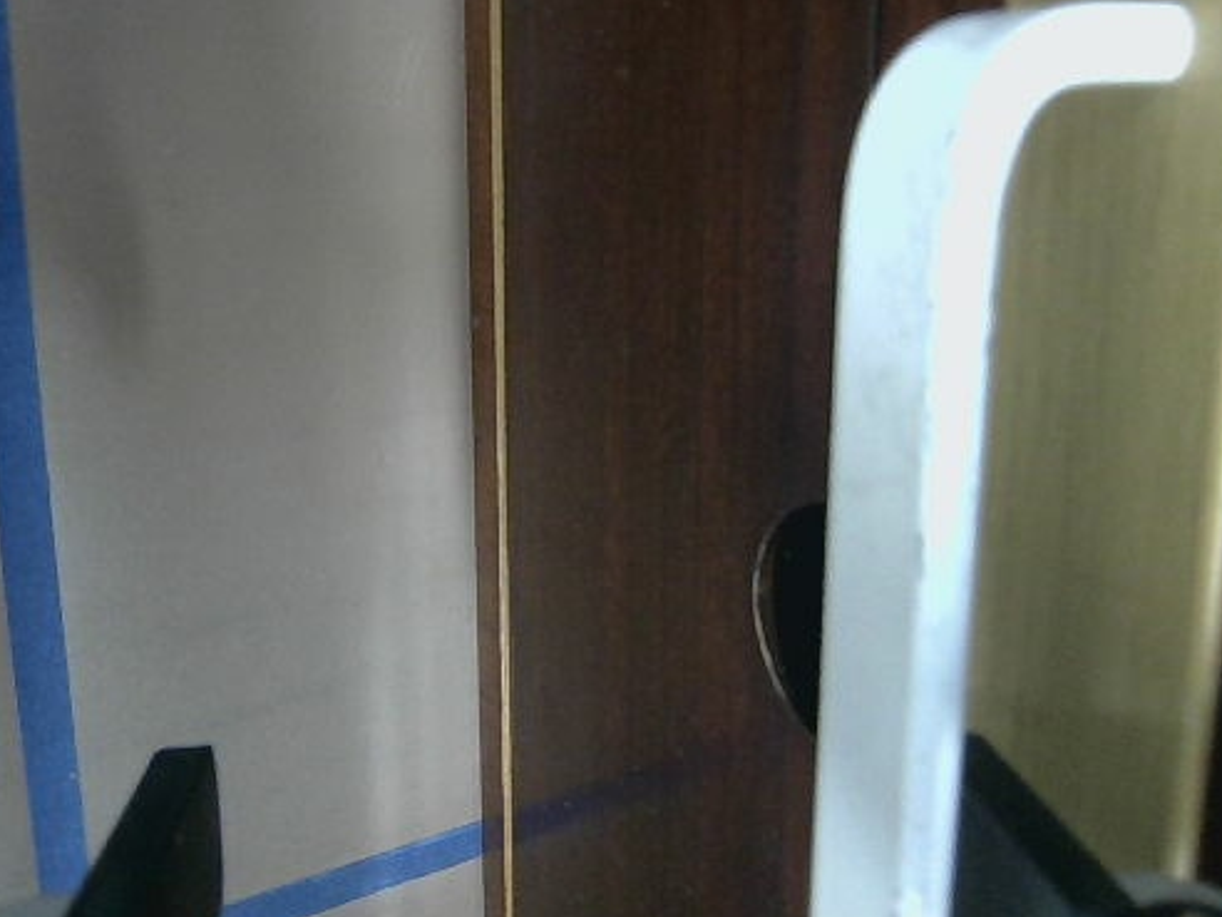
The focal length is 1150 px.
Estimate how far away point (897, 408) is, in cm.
10.8
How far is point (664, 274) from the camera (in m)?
0.20
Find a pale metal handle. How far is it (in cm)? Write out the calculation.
Pixel: (925, 473)
Endpoints: (812, 863), (1048, 10)
Apparent size = √((1048 - 812)² + (863 - 10)²) = 885 px
Real size ≈ 8.9 cm
Depth = focal length · real size / apparent size = 1150 · 8.9 / 885 = 11.6 cm
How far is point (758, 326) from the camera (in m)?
0.18
